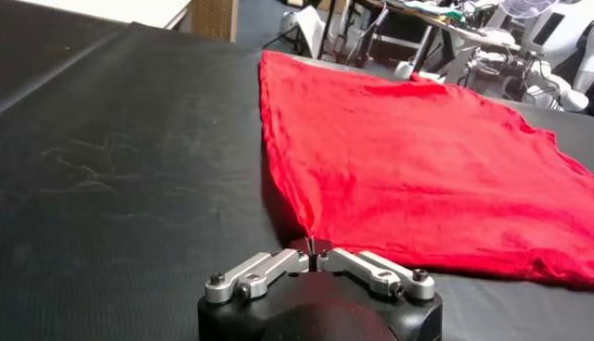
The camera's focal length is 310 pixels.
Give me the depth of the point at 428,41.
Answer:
Around 226cm.
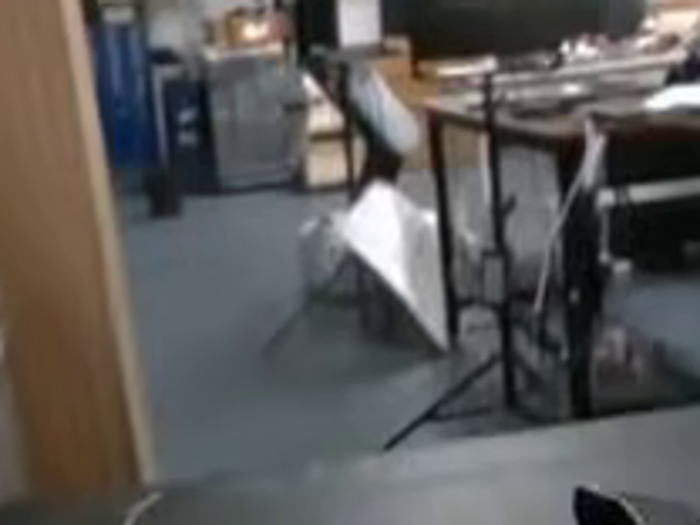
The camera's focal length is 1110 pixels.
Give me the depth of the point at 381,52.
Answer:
Around 313cm.
